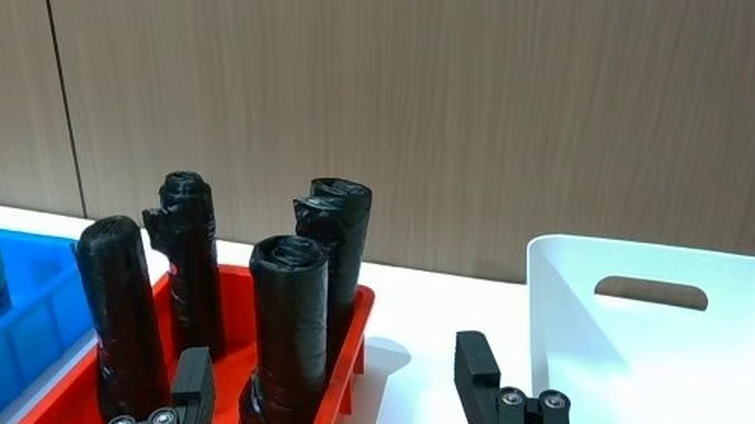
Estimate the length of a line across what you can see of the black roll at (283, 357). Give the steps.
True size ≈ 4.0 cm
Endpoints: (259, 356), (325, 361)
Apparent size = √((325 - 259)² + (361 - 356)²) = 66 px
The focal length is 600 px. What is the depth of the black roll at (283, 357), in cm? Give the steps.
Depth = focal length × true size / apparent size = 600 × 4.0 / 66 = 36.4 cm
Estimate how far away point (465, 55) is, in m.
0.550
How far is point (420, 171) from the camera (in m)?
0.605
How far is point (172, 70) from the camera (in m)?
0.651
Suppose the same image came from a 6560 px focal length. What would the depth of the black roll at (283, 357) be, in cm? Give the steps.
Depth = focal length × true size / apparent size = 6560 × 4.0 / 66 = 397.6 cm
